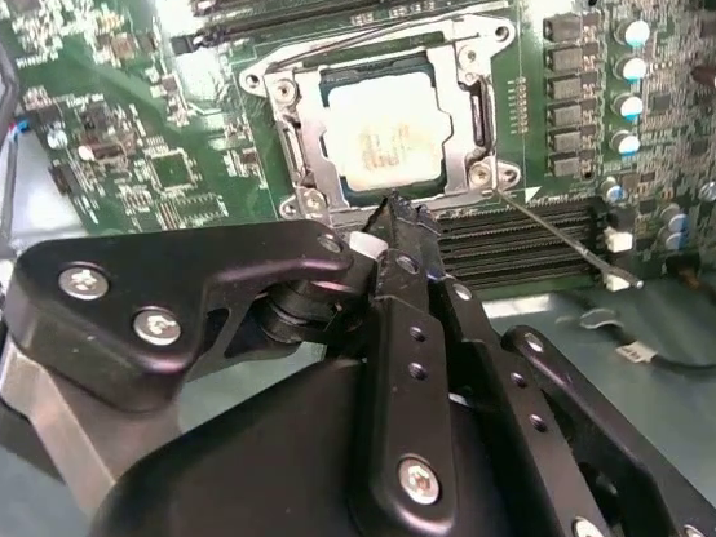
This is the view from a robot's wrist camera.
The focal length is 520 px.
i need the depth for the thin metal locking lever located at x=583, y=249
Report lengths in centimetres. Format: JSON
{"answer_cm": 21.9}
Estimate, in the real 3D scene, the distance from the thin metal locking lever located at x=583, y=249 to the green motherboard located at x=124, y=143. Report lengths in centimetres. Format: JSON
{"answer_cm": 19.5}
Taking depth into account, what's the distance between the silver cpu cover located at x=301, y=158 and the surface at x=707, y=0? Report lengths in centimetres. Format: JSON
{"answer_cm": 15.5}
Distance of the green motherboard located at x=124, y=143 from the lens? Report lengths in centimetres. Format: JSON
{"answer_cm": 20.3}
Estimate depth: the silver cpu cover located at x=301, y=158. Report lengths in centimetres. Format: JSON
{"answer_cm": 20.5}
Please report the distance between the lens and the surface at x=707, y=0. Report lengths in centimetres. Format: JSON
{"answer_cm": 17.1}
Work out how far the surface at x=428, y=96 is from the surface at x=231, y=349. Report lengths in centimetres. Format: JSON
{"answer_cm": 12.8}
